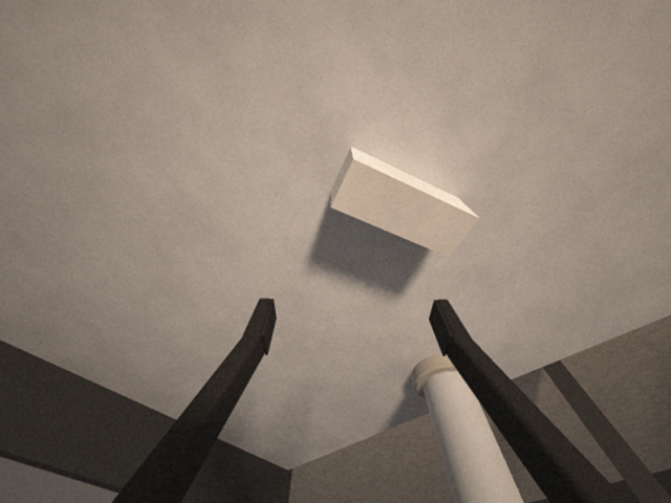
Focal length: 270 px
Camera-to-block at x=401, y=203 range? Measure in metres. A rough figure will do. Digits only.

0.22

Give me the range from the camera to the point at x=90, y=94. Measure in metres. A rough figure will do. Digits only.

0.22

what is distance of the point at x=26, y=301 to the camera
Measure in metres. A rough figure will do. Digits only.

0.34

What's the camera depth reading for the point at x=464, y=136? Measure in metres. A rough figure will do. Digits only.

0.23

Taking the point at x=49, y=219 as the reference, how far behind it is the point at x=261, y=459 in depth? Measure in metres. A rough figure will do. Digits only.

0.28

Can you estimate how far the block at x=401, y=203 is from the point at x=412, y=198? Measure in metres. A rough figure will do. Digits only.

0.01

